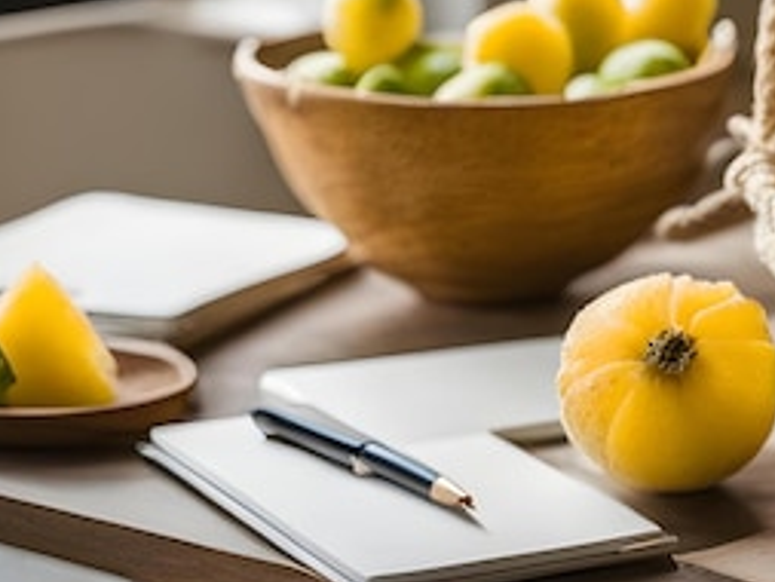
[INFO] true distance the wooden bowl at column 485, row 170 to the open notebook at column 405, row 522: 1.3 ft
[INFO] sensor-to-wooden bowl distance: 7.6 ft
[INFO] viewer distance to the blue pen: 6.6 ft
[INFO] the point at column 38, row 405 depth (from camera): 7.0 ft
[INFO] d(the point at column 369, row 136, the blue pen at column 359, row 454): 1.0 ft
[INFO] viewer distance to the open notebook at column 405, row 522: 6.4 ft
[INFO] the point at column 381, row 50 depth (from camera): 7.8 ft
